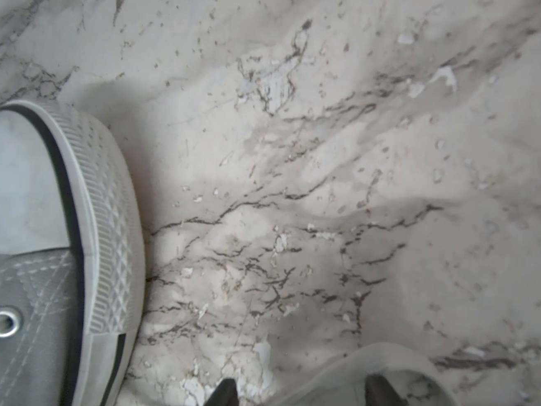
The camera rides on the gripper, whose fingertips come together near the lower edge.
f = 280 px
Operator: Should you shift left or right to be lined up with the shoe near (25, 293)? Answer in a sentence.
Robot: For alignment with the shoe near (25, 293), the direction of travel is left.
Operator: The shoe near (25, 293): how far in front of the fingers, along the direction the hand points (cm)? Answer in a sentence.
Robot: Looking down the gripper's axis, the fingertips are behind the shoe near (25, 293) by 1.4 centimeters.
